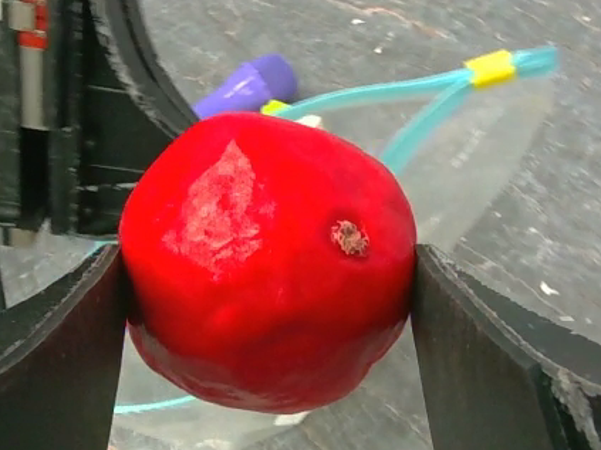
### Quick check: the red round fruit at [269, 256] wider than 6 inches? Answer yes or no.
No.

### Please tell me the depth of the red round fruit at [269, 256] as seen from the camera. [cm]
The distance from the camera to the red round fruit at [269, 256] is 11.8 centimetres.

